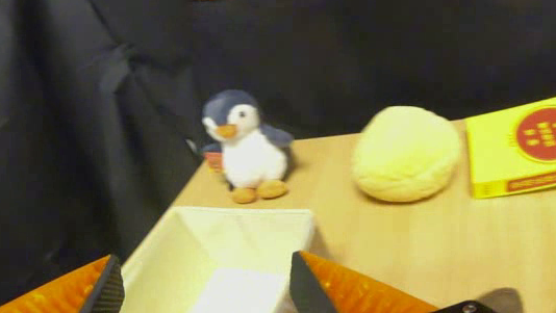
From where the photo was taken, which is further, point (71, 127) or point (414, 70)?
point (71, 127)

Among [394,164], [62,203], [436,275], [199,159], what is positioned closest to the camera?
[436,275]

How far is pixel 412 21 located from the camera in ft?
1.927

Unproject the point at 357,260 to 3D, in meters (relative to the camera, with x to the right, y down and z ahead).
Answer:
(0.121, 0.173, 0.469)

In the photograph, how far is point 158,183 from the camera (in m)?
1.054

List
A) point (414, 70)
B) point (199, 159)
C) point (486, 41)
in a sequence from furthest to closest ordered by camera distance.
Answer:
1. point (199, 159)
2. point (414, 70)
3. point (486, 41)

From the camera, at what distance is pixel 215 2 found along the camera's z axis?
2.421ft

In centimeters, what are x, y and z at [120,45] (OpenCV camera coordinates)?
(-49.4, -40.7, 95.0)

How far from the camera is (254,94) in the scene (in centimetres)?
89.9

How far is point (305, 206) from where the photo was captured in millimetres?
603

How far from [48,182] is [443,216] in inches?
35.94

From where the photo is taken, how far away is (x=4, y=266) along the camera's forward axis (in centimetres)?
63.2

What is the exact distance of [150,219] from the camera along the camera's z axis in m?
1.023

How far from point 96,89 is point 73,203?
1.324ft

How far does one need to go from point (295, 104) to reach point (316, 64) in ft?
0.475

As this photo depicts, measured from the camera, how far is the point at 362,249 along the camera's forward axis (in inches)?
18.94

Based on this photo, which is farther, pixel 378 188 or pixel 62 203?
pixel 62 203

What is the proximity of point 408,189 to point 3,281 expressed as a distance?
945mm

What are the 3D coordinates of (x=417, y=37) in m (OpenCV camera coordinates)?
(0.290, -0.255, 0.607)

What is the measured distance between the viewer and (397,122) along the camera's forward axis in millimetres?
501

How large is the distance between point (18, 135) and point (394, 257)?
906 mm

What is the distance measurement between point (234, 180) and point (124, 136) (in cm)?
50.9

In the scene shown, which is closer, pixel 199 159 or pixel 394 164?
pixel 394 164
